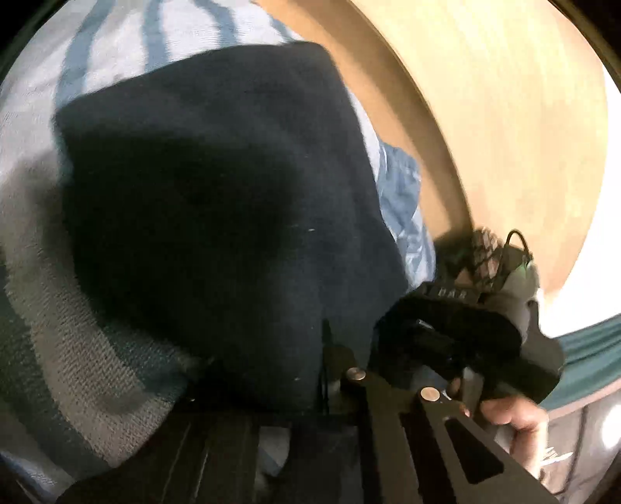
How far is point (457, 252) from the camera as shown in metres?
0.39

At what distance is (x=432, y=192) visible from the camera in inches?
12.94

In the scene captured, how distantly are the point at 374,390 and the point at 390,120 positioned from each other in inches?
11.43

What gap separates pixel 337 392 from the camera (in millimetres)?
78

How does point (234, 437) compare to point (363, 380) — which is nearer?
point (234, 437)

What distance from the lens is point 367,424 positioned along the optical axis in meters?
0.06

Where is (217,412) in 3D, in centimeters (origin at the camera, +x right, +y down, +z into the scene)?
(-3.0, 5.0, 6.6)

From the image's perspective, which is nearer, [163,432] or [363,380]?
[163,432]

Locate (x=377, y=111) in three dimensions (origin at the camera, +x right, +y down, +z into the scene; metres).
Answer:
(0.085, -0.185, 0.237)

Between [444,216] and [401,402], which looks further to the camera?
[444,216]

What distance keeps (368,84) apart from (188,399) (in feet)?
1.02

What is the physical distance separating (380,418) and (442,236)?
432 millimetres

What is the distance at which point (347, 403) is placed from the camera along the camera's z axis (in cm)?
7.4

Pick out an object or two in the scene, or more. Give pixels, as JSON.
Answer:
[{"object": "blue-and-white striped towel", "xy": [117, 50]}, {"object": "tan wooden table", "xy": [505, 116]}]

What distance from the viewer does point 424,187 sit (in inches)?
12.69

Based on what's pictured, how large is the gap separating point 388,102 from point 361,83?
0.130 ft

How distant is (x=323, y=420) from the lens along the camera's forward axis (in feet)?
0.22

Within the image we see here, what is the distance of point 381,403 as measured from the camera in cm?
6.8
